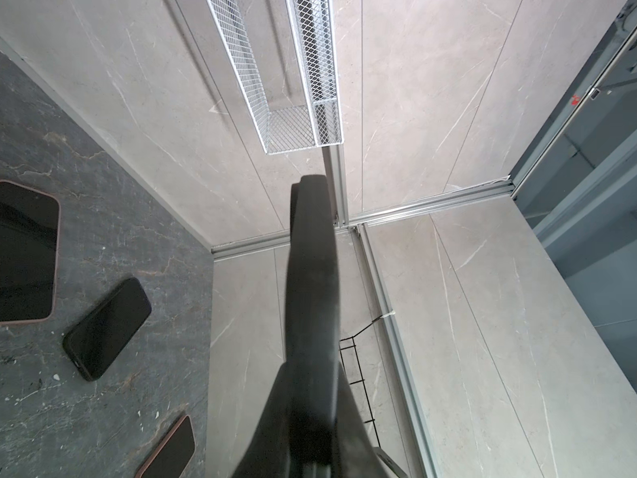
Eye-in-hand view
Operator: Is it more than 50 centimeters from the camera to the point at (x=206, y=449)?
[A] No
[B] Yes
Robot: [B] Yes
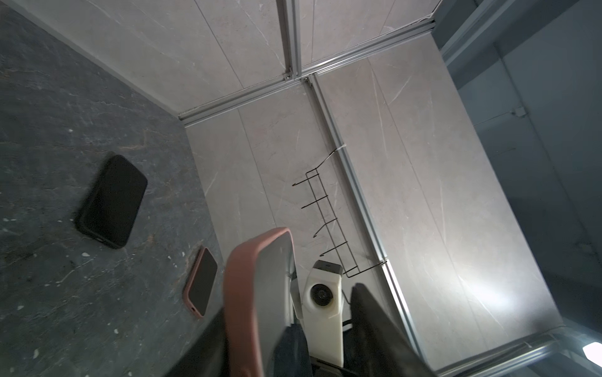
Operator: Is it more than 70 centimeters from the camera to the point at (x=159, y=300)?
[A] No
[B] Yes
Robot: [A] No
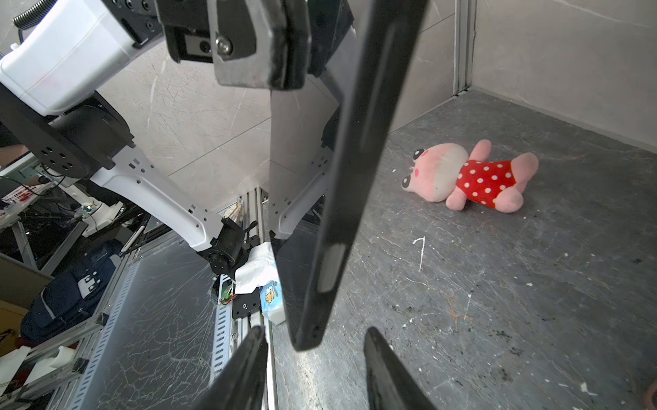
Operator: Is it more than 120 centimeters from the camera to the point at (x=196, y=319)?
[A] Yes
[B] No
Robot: [B] No
